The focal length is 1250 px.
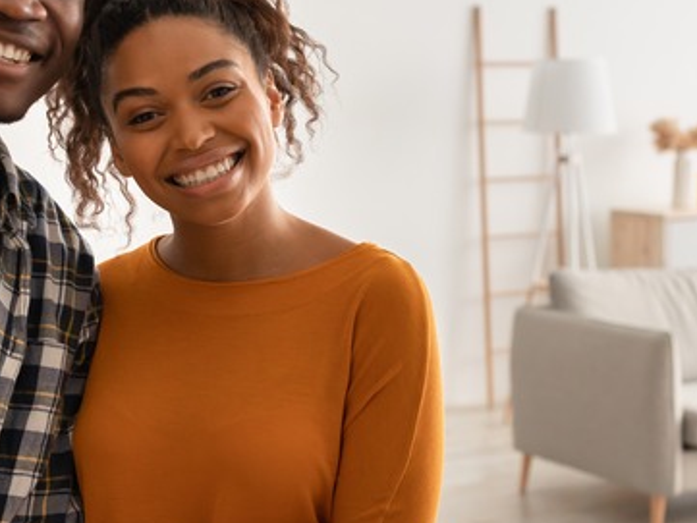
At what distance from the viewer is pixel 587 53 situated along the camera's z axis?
6859mm

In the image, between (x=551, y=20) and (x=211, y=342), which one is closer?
(x=211, y=342)

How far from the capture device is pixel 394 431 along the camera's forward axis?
1.25 metres

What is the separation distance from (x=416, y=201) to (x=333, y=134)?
590mm

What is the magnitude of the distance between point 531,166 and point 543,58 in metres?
0.58

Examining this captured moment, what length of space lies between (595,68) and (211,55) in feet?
16.4

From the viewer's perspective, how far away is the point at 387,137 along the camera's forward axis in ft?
20.5

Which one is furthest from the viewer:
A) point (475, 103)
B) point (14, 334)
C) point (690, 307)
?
point (475, 103)

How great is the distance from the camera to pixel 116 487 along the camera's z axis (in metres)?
1.29

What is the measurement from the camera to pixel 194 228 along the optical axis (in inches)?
54.2

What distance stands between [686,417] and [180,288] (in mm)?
3474

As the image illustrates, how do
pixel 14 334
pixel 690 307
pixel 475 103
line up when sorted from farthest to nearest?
pixel 475 103 > pixel 690 307 > pixel 14 334

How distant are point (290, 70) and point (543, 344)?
11.3 ft

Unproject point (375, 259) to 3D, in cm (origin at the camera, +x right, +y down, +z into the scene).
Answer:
(3, 0, 132)

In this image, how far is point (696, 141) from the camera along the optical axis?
676 cm

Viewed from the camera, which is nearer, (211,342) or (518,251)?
(211,342)

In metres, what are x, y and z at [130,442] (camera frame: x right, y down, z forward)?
(-0.22, 0.18, 1.27)

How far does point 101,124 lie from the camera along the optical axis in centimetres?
141

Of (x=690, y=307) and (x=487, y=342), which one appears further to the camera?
(x=487, y=342)

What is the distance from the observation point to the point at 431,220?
6.41 m

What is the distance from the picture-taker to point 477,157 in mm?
6511

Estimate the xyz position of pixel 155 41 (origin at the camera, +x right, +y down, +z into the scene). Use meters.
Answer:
(-0.20, -0.23, 1.28)

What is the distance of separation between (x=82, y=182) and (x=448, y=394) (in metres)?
5.16
